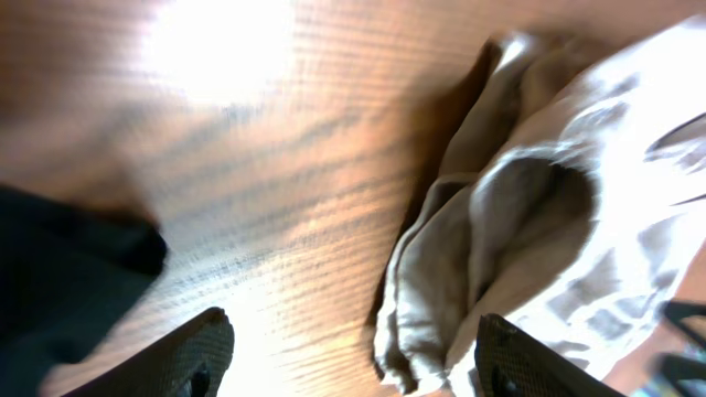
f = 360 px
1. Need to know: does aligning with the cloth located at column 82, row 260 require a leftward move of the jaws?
Yes
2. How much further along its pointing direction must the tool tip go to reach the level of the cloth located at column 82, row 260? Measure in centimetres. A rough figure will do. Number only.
3
